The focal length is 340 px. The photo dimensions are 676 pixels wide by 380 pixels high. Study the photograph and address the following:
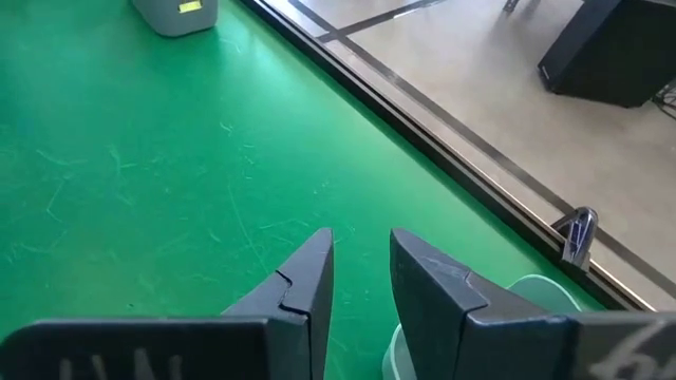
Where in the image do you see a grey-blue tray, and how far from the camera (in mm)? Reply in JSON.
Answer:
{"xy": [541, 292], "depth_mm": 275}

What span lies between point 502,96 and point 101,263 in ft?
7.438

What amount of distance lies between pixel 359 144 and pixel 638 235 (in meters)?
1.869

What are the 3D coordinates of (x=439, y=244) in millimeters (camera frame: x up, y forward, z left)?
(-59, 345, -109)

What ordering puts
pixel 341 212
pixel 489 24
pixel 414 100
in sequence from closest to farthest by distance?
pixel 341 212
pixel 414 100
pixel 489 24

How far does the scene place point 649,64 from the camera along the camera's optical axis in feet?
6.377

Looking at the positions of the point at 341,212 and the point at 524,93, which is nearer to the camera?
the point at 341,212

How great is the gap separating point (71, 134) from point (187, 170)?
0.123 m

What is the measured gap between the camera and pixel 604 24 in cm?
181.2

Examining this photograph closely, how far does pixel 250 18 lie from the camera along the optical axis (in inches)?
20.07

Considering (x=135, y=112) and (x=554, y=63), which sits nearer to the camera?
(x=135, y=112)

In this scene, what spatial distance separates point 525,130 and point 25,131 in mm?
2135

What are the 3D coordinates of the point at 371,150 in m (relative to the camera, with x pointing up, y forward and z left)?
(0.042, 0.403, -0.045)

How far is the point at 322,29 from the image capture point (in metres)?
2.217

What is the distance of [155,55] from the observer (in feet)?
1.402

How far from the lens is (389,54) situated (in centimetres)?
216.3

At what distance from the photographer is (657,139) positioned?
2068mm

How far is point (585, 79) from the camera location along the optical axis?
2.084 meters
